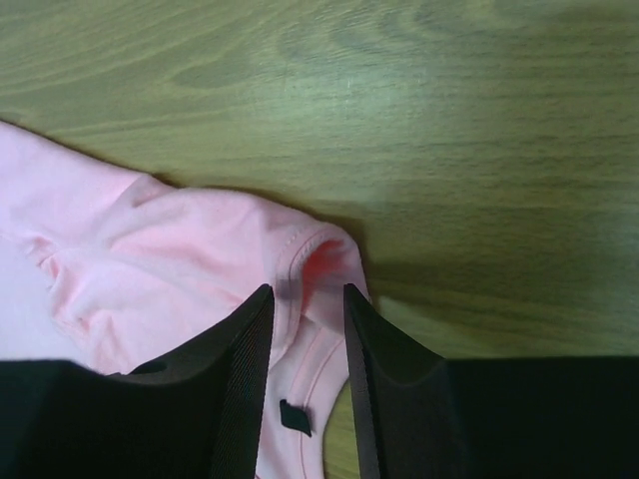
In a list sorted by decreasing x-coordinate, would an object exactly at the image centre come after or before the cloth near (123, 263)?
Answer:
before
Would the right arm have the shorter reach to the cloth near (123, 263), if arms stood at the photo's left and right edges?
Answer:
no
